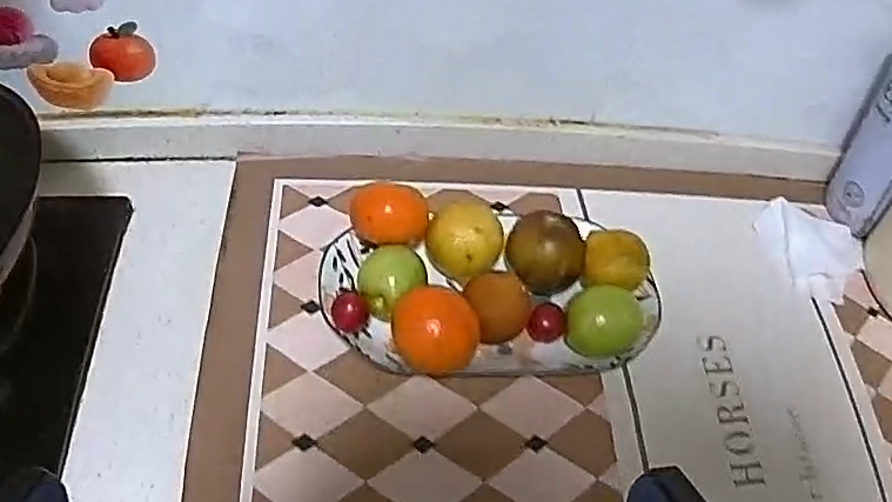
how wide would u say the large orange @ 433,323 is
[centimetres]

5.8 cm

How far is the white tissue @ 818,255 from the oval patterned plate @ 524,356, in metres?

0.348 m

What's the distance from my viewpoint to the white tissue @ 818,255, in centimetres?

59.7 cm

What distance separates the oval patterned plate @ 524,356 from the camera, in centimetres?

52.6 cm

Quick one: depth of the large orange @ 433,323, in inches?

18.6 in

